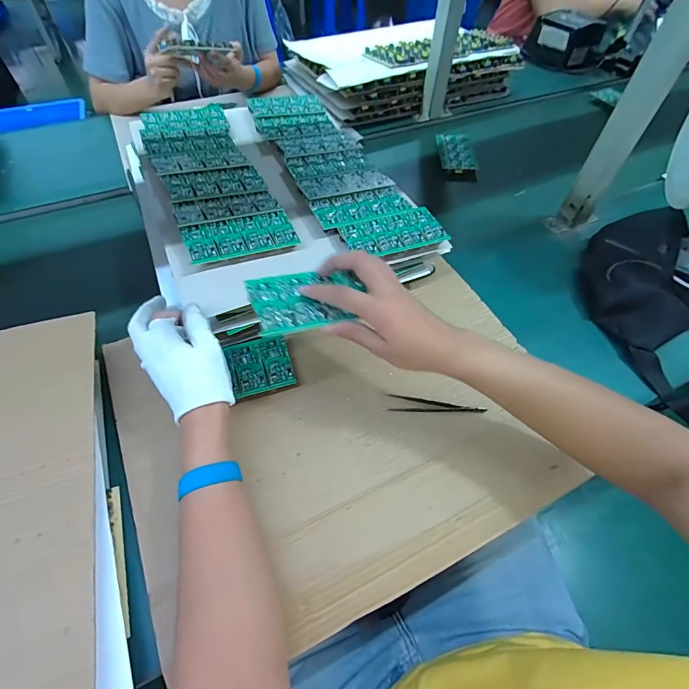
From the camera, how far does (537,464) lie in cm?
43.7

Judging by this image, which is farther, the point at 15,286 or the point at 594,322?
the point at 15,286

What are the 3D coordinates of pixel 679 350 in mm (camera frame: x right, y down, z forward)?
(499, 9, 569)

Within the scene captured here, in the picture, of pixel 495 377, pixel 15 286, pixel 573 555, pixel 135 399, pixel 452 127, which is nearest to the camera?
pixel 495 377

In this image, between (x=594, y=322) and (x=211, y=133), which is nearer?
(x=594, y=322)

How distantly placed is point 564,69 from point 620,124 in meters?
0.79

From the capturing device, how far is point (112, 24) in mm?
862

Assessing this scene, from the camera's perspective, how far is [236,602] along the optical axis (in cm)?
31.2

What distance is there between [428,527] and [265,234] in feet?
1.30

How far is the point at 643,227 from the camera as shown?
1.871 ft

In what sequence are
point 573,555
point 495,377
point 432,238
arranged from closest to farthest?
point 495,377 < point 432,238 < point 573,555

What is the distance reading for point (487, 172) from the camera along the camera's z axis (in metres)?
0.79

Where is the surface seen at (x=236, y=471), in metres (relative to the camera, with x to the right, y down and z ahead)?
(-0.108, 0.127, 0.381)

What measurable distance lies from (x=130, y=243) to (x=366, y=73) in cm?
62.3

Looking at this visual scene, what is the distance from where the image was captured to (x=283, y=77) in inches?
40.47

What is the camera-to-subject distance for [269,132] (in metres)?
0.67

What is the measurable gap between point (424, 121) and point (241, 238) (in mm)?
665

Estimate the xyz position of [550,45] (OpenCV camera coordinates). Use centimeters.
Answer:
(58.4, -84.6, 108.2)

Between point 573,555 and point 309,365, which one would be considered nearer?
point 309,365

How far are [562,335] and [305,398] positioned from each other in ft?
1.25

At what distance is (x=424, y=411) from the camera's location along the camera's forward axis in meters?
0.47

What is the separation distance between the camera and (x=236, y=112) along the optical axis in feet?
2.38

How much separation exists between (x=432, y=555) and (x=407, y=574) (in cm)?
3.2
